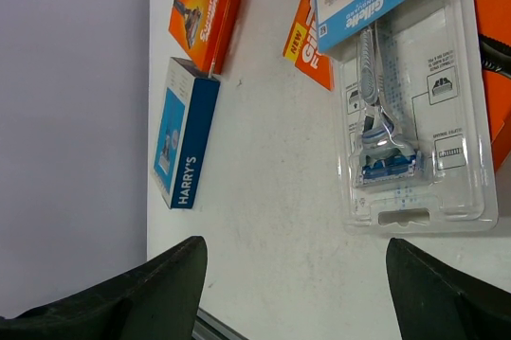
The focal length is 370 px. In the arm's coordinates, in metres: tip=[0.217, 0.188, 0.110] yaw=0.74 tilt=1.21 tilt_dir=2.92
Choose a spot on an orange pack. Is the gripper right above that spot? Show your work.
Orange pack: pixel (301, 51)
Spot straight below the gripper: (426, 228)
Gap right in the image ≈ -0.112 m
Gap up in the image ≈ 0.129 m
Image right, in the arm's axes = (cos(yaw), sin(yaw)) = (cos(0.74), sin(0.74)) = (0.738, 0.674)
Image up, in the arm's axes = (-sin(yaw), cos(yaw)) = (-0.674, 0.738)
Move = gap right * image right + gap up * image up = -0.112 * (0.738, 0.674) + 0.129 * (-0.674, 0.738) = (-0.170, 0.020) m
New position = tip + move = (0.217, 0.188) + (-0.170, 0.020) = (0.047, 0.208) m
Length of the move = sqrt((-0.170)^2 + 0.020^2) = 0.171 m
Lined up (within 0.02 m)? 0.171 >= 0.02, so no
